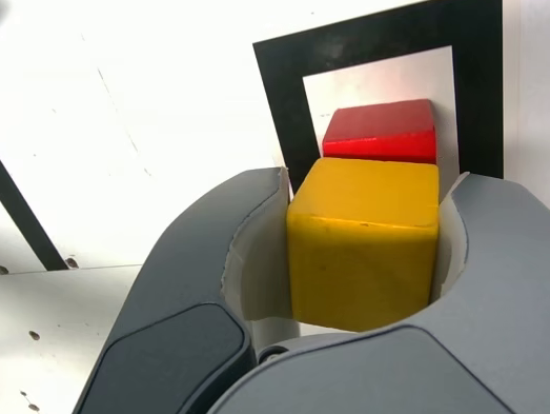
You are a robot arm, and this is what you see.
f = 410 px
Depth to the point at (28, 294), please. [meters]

0.308m.

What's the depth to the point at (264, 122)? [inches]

7.7in.

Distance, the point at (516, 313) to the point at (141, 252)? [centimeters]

23.0cm.

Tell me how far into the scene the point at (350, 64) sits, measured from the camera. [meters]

0.172m.

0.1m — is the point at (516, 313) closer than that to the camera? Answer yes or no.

Yes.

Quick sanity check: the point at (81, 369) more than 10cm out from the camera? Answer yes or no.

Yes.

